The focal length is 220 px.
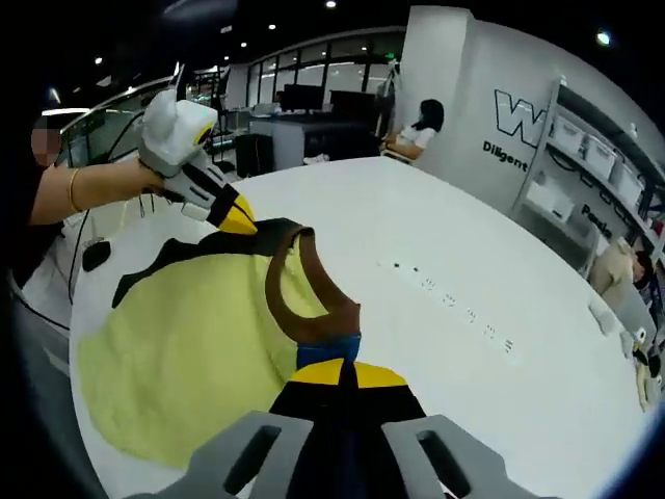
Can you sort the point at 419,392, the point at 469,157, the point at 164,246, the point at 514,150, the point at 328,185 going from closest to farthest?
the point at 419,392
the point at 164,246
the point at 328,185
the point at 514,150
the point at 469,157

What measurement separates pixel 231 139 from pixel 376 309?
4495 millimetres

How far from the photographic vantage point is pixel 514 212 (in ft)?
4.461

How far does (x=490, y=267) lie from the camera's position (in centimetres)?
38.4

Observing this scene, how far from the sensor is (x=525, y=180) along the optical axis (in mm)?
1537

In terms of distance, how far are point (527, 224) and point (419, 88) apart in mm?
1661

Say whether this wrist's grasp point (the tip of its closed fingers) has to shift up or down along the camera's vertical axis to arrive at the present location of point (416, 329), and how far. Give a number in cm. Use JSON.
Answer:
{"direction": "down", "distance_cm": 3.3}

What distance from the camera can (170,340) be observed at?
7.01 inches

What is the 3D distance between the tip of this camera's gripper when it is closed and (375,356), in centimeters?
11.5

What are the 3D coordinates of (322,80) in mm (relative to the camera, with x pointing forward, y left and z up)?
(3075, 400, 3358)

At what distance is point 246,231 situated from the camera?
0.239m

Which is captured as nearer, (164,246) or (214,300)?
(214,300)

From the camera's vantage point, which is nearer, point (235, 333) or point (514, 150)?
point (235, 333)

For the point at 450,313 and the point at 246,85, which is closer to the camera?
the point at 450,313

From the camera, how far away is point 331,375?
0.087 metres

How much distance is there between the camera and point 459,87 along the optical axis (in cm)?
145.6

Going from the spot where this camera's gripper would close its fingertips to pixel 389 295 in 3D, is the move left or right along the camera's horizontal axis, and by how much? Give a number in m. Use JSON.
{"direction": "right", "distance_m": 0.052}

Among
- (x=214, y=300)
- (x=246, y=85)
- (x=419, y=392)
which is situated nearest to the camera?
(x=419, y=392)

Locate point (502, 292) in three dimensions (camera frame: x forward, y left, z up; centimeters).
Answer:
(33.2, -29.7, -6.1)

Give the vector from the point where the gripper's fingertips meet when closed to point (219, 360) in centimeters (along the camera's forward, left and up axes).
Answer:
(5.2, 13.7, -4.5)

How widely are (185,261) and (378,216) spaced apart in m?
0.378

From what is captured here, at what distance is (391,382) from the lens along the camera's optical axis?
8.2 centimetres

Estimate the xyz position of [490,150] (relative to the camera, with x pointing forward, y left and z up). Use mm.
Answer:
(1678, -1509, 1133)

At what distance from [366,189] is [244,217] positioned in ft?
1.323

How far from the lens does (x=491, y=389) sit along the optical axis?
0.641ft

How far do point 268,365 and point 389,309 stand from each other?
6.58 inches

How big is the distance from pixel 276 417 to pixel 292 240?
196mm
